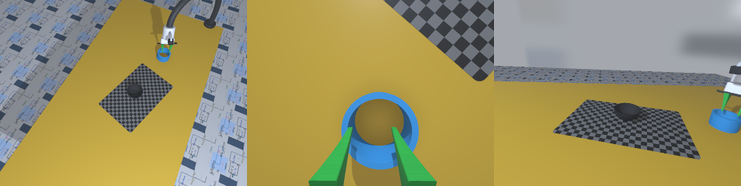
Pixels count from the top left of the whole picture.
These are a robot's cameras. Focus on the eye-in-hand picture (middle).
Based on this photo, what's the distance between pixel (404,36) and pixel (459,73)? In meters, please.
0.098 m
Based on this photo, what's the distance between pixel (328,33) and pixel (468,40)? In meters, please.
0.211 m
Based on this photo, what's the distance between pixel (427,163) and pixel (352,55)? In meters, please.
0.202 m
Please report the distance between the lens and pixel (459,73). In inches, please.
7.5 in
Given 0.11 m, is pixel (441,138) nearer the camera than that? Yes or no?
no
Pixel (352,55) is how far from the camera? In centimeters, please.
19.9 cm
